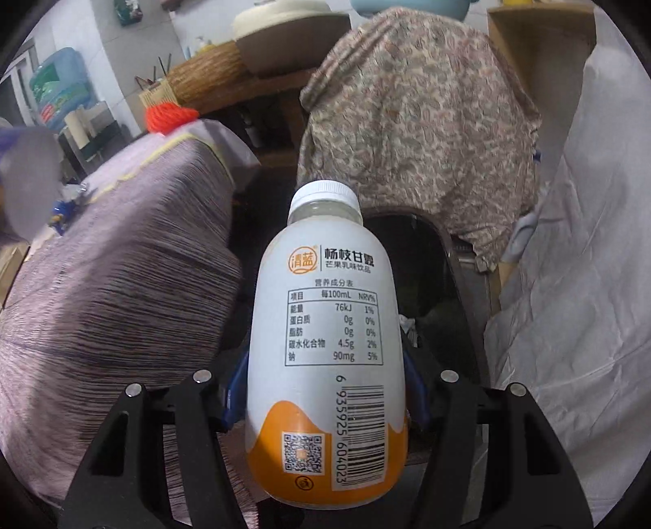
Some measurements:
Looking at the bottle at [326, 346] and the bin at [427, 285], the one further back is the bin.
The point at [332, 379] sits 6.4 cm from the camera.
Between the point at [273, 263] and the point at [158, 86], the more distant from the lens is the point at [158, 86].
As the crow flies, the point at [178, 374] to the bottle at [326, 346] is 15.3 cm.
Of the point at [465, 354] and the point at [154, 260], the lower depth value goes to the point at [154, 260].
